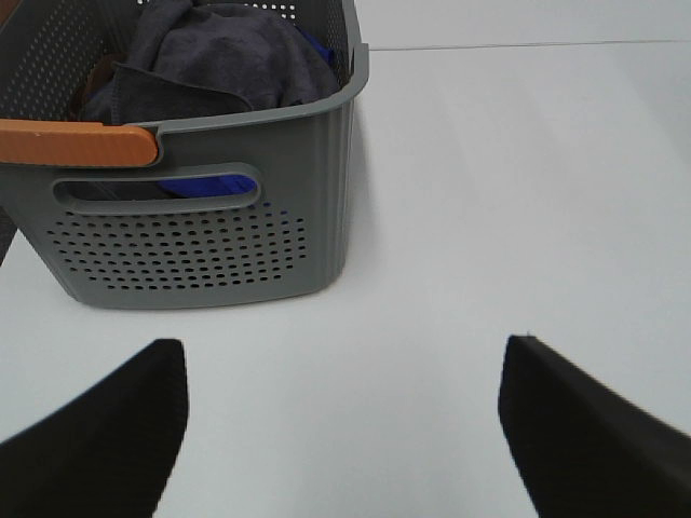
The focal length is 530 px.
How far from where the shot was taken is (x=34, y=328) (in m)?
0.410

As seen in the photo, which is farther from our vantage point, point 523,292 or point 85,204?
point 523,292

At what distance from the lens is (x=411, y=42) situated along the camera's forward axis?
2.348 feet

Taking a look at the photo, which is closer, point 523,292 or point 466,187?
point 523,292

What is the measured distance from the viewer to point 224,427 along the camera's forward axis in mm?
359

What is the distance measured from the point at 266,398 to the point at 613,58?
2.022 feet

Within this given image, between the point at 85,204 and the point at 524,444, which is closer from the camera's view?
the point at 524,444

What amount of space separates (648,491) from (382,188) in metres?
0.458

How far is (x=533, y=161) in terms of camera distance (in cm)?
55.0

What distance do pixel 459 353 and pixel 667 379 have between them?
148 mm

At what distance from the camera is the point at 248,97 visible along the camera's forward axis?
48.0 centimetres

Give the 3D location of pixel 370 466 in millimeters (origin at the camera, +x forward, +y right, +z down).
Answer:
(342, 18, 148)

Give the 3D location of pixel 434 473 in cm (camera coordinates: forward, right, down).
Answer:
(34.0, 5.8, 15.1)

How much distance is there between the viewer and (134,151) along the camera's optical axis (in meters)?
0.280

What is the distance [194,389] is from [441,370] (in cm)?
17.6

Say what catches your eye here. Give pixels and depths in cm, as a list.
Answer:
- basket [308, 183]: 33.1 cm
- towel [211, 59]: 49.1 cm

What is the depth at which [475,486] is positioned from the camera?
1.099 ft

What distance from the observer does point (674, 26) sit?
75.6 centimetres
